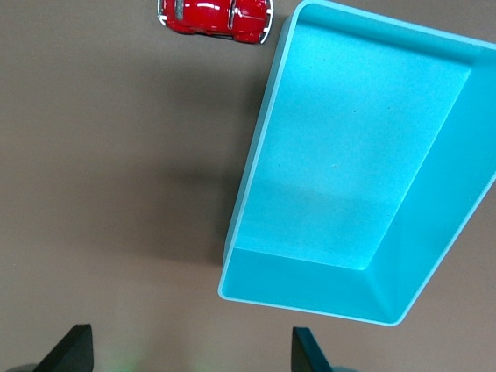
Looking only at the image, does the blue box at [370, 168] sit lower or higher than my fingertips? Higher.
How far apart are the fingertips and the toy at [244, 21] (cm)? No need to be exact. 31 cm.
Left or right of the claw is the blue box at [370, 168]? Right.
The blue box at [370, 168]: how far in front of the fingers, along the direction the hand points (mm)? 279 mm.
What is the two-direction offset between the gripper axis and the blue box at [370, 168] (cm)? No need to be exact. 21 cm right; 8 cm up.
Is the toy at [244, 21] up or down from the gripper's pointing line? Up.
